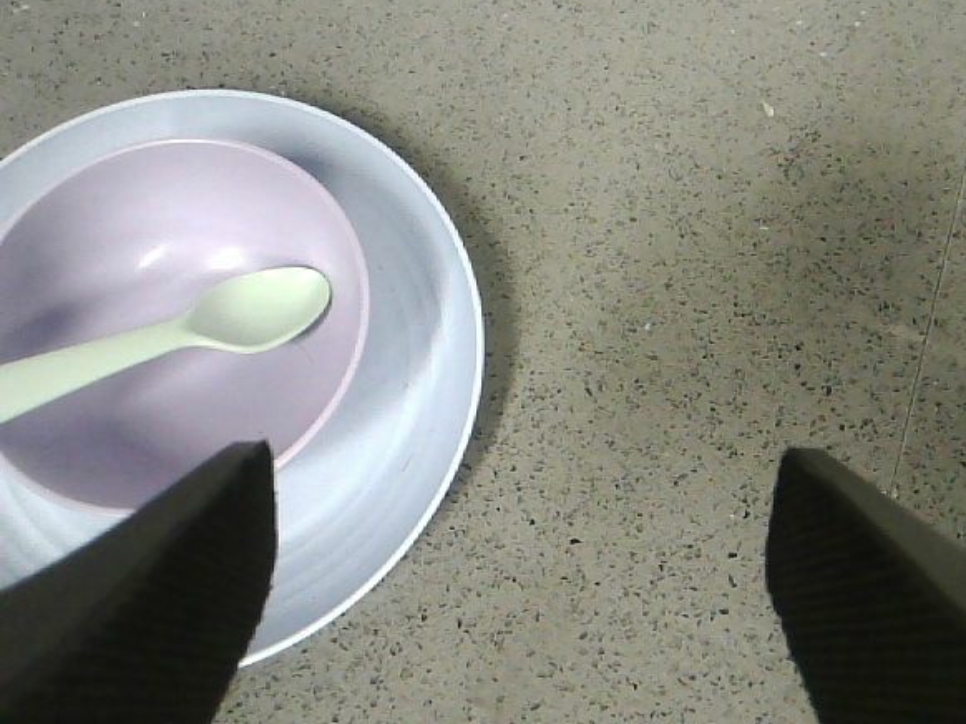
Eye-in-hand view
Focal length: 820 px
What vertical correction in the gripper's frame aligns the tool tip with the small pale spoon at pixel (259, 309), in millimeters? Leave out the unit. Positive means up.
-48
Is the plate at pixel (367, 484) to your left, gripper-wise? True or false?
True.
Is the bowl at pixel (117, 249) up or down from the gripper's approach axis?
down
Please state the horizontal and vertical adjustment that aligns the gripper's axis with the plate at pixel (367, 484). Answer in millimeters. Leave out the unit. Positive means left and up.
[60, -107]
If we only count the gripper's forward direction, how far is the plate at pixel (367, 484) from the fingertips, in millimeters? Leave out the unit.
165
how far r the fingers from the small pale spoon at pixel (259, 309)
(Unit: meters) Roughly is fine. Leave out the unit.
0.23
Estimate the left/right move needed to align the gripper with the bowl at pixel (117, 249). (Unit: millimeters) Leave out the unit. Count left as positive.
164
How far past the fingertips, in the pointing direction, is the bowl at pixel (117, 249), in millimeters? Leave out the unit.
217
